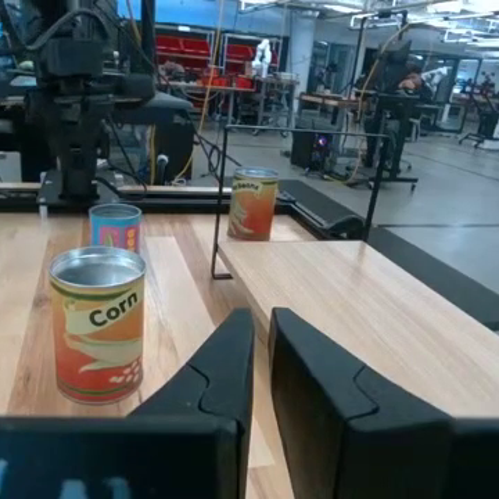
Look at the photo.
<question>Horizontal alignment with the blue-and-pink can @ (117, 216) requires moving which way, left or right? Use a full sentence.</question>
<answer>Relative to the end effector, the blue-and-pink can @ (117, 216) falls on the left.</answer>
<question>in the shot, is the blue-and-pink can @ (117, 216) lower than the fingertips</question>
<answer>Nope.</answer>
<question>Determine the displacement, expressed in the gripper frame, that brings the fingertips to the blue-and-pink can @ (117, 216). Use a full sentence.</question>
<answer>The TCP reaches the blue-and-pink can @ (117, 216) after a tool-frame translation of 11.2 cm to the left, 6.7 cm down and 33.2 cm forward.</answer>
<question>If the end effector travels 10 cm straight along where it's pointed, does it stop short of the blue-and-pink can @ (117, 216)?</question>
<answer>yep</answer>
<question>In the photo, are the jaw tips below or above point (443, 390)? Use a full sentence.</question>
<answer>The jaw tips appear above point (443, 390) in the photo.</answer>
